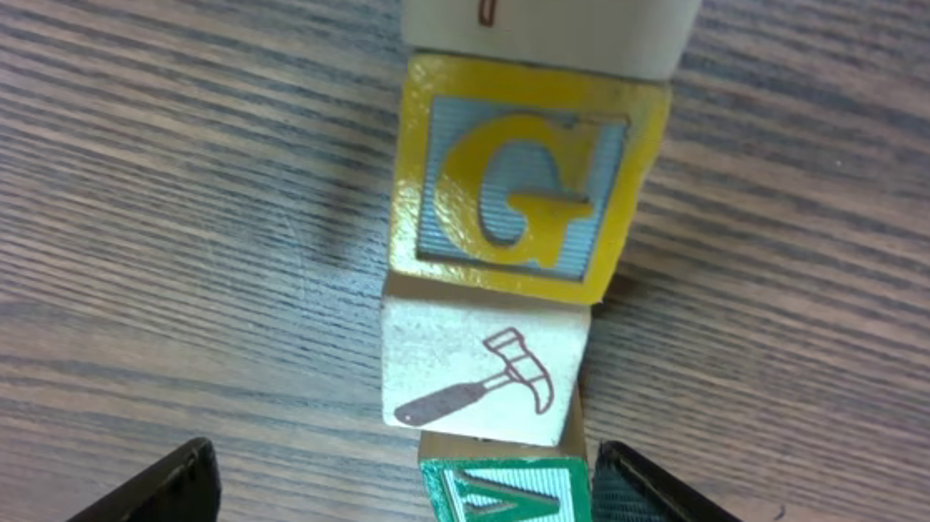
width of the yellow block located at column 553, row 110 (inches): 1.1
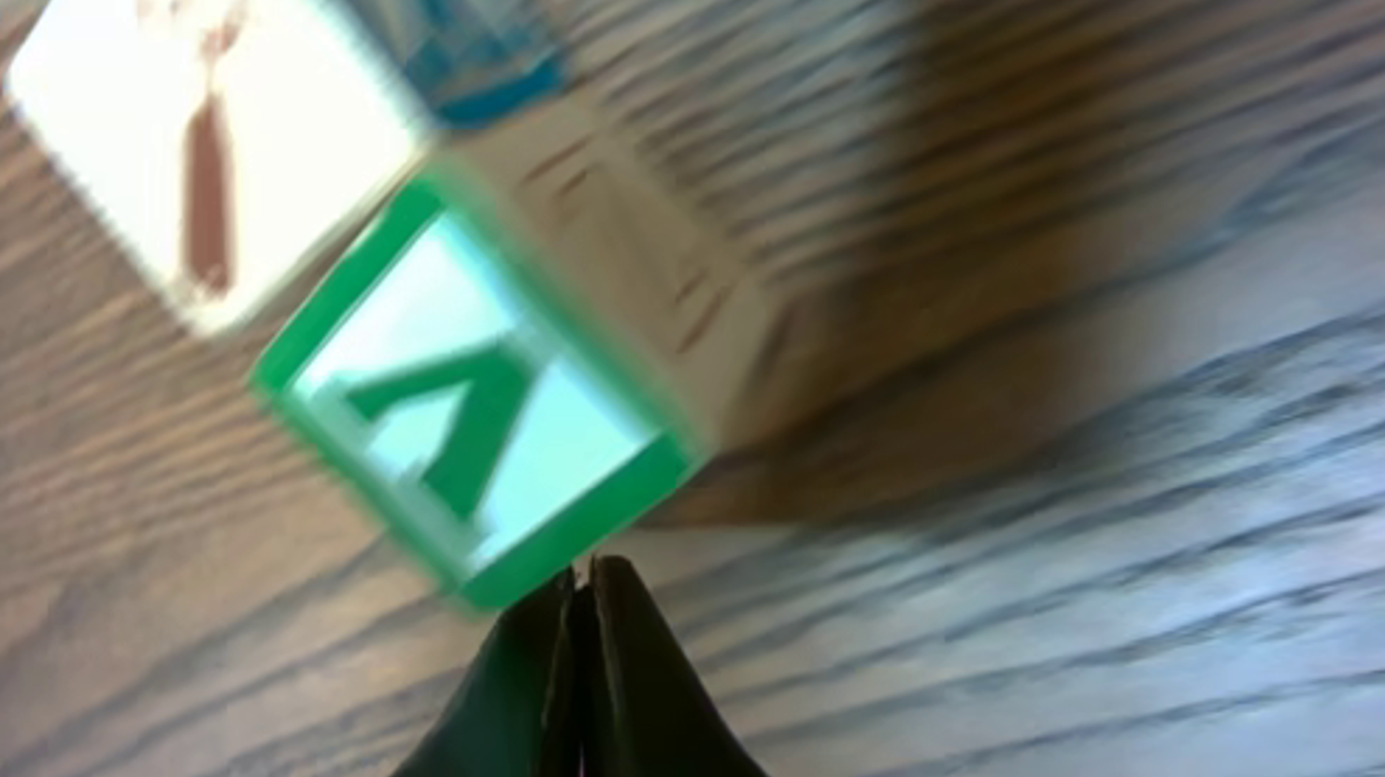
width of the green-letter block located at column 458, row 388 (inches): 1.2
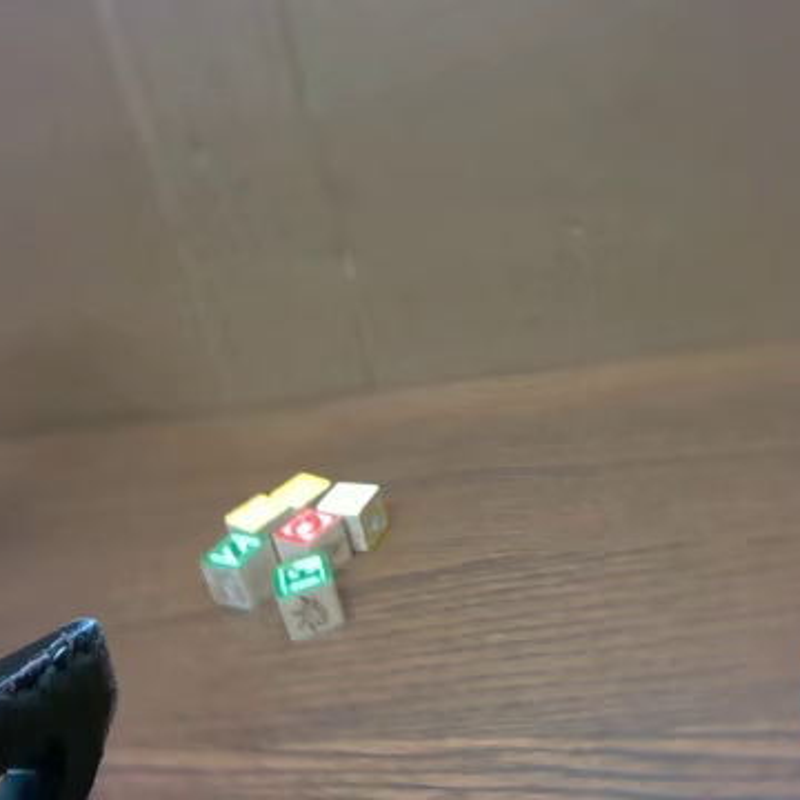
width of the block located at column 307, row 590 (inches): 1.1
